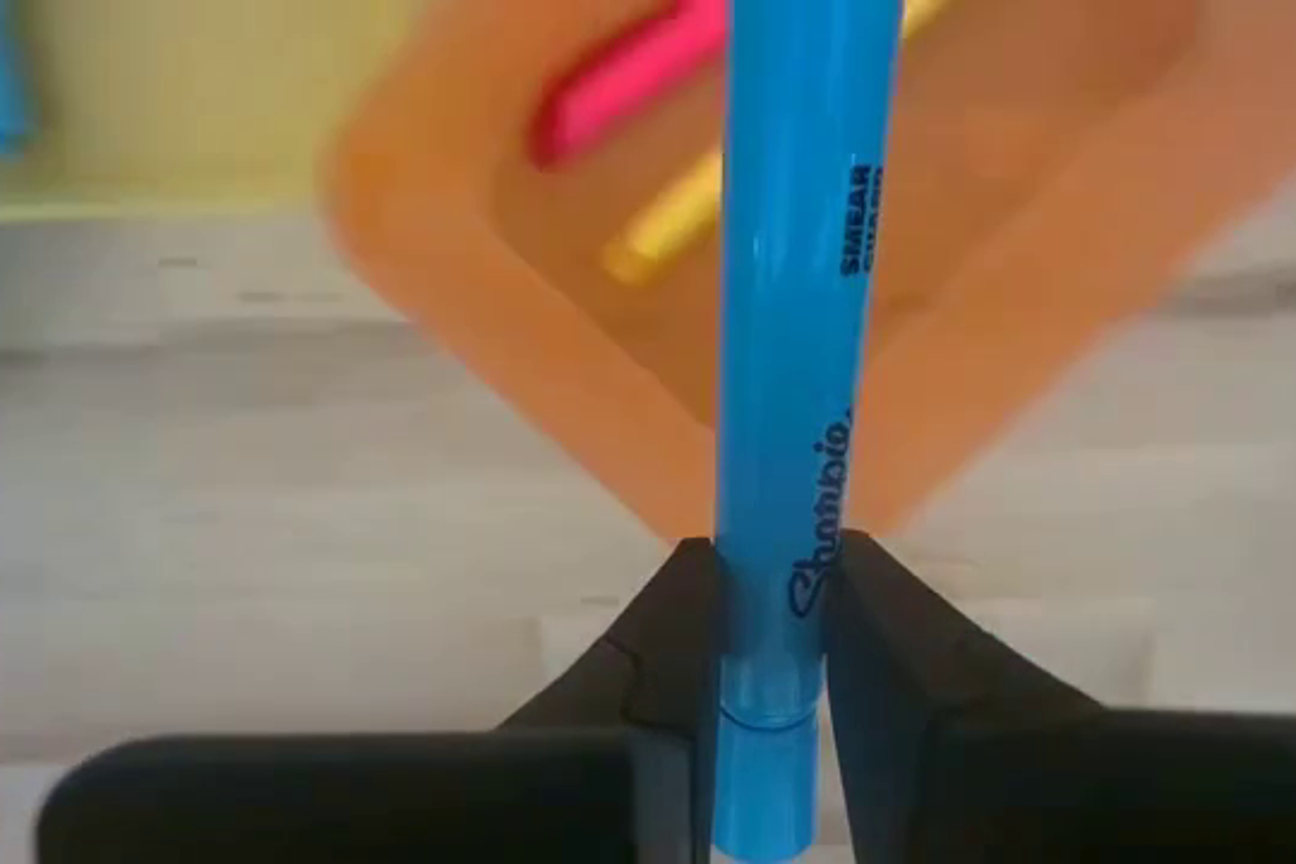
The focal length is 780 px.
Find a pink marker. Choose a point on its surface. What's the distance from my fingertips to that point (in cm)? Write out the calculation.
Where the fingertips would meet: at (764, 571), depth: about 10.9 cm
Pink marker: at (673, 44), depth: about 18.1 cm
Forward = object depth - fingertip depth = 18.1 - 10.9 = 7.2 cm
Right of the fingertips: about -1.4 cm
Down from the fingertips: about -11.1 cm
Straight-line distance = sqrt(forward^2 + right^2 + down^2) = sqrt(7.2^2 + (-1.4)^2 + (-11.1)^2) = 13.3 cm
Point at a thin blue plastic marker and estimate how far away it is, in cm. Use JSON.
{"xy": [810, 46], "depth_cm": 7.6}
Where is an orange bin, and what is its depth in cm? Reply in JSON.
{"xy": [1110, 118], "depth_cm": 19.6}
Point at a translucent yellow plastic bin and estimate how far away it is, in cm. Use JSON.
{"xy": [198, 92], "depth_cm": 19.7}
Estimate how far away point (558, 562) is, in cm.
23.6
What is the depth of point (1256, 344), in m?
0.213
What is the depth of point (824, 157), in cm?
7.9
